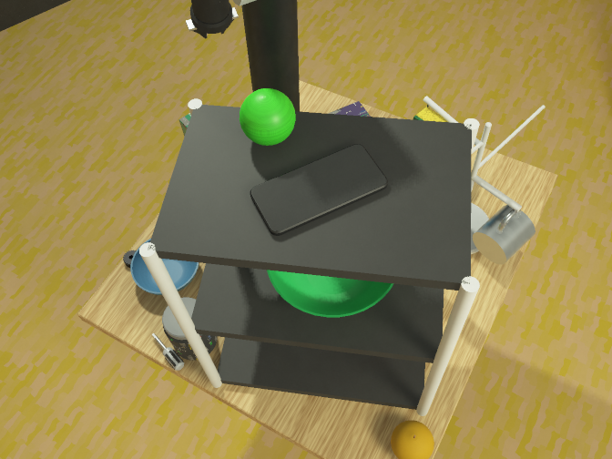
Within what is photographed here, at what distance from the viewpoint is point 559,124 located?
7.961 feet

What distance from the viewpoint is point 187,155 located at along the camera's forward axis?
74.7 cm

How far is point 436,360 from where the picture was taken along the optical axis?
0.81 meters

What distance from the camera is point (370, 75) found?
262.3cm

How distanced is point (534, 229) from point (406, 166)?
46.2 cm

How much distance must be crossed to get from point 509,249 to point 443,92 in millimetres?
1618

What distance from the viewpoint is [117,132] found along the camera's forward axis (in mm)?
2520

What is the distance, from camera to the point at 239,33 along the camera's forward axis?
2809 mm

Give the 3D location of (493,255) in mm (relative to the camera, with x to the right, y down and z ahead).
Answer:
(330, 46, 1094)

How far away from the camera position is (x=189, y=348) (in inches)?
40.52

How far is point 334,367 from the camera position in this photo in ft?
3.43

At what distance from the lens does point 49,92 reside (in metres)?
2.67

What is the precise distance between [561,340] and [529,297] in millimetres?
166

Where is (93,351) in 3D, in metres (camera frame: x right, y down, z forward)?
(-0.699, 0.399, 2.010)

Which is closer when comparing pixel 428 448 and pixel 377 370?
pixel 428 448

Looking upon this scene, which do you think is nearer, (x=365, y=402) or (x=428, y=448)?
(x=428, y=448)

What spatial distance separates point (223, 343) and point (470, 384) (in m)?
1.08

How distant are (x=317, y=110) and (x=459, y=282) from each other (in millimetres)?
824

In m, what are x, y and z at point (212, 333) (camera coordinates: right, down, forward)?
(-0.132, 0.147, 0.865)

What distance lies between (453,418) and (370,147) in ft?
4.38
